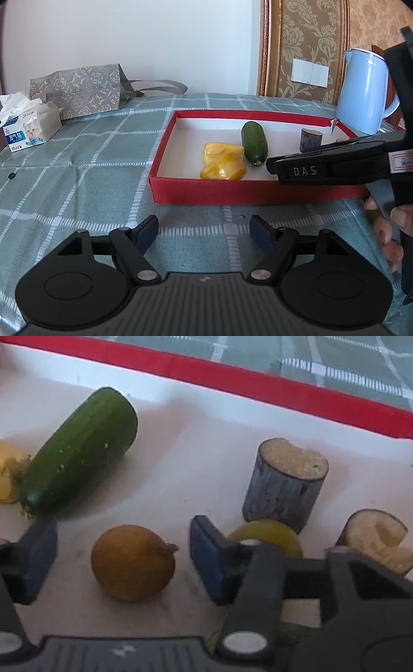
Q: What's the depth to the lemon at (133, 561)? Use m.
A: 0.15
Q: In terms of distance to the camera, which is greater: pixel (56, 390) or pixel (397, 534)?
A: pixel (56, 390)
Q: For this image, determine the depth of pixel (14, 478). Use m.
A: 0.17
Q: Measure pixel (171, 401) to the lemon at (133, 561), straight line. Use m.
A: 0.14
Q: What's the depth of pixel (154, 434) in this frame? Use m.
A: 0.24
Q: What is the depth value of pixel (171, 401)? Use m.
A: 0.26
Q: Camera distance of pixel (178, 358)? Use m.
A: 0.25
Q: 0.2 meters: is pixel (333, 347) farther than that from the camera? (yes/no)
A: yes
